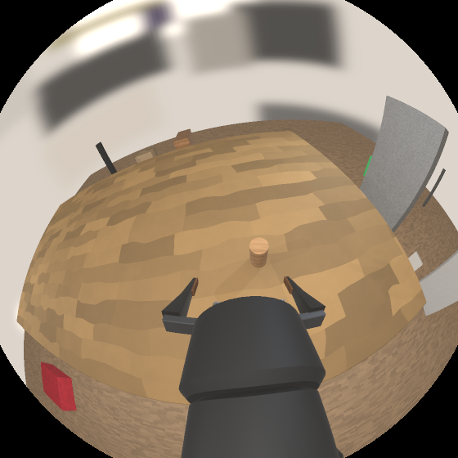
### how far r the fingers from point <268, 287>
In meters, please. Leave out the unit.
0.127

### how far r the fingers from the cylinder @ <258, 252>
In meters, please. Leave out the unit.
0.099

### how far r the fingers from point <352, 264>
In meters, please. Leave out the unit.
0.242

